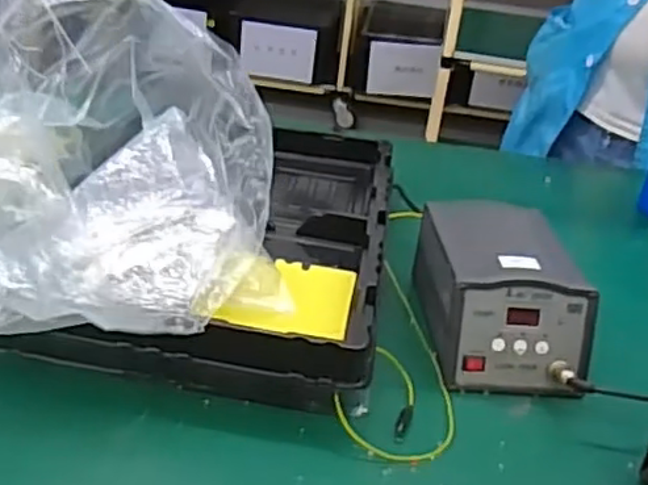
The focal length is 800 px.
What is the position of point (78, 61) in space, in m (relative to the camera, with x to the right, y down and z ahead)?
(-0.207, -0.153, 0.658)

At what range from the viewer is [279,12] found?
2784 millimetres

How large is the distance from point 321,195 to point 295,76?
1.90 m

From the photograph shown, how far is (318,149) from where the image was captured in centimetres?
100.0

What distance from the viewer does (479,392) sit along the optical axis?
2.332 ft

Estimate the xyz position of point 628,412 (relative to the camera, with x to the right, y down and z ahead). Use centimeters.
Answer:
(26.6, 14.8, 71.6)

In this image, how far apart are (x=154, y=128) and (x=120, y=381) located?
23.7 cm

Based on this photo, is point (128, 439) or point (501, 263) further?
point (501, 263)

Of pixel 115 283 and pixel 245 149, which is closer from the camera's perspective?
pixel 115 283

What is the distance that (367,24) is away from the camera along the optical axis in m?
2.75

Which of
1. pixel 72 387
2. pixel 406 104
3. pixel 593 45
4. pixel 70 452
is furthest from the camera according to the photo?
pixel 406 104

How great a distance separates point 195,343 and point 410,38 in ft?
7.35

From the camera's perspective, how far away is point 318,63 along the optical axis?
9.098 ft

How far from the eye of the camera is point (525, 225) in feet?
2.65

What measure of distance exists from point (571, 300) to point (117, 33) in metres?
0.46

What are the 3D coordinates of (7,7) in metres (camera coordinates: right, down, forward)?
(-0.234, -0.174, 0.575)

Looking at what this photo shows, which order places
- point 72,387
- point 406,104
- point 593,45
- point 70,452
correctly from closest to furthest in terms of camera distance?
point 70,452
point 72,387
point 593,45
point 406,104

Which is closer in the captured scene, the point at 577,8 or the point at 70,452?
the point at 70,452

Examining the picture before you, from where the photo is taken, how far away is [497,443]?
0.66 meters

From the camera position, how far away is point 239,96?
686 mm

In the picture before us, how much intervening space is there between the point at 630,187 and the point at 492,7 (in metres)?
1.47

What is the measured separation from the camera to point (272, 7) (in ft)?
9.12

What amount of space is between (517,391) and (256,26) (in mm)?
2171
